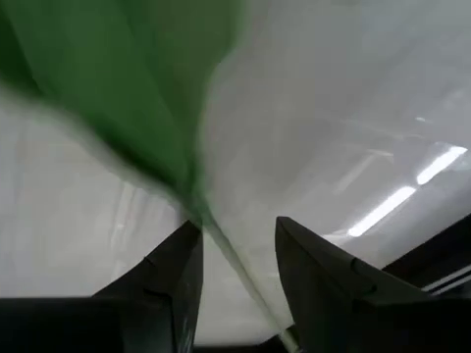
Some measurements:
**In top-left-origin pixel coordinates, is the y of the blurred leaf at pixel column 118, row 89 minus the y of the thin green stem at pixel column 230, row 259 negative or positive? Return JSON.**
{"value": "negative"}

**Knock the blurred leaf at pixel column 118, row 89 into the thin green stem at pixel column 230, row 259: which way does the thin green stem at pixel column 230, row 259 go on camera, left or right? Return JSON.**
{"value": "right"}

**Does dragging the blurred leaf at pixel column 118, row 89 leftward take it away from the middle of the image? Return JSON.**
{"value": "yes"}

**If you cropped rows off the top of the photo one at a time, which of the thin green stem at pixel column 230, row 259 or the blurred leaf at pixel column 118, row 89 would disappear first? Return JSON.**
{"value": "the blurred leaf"}

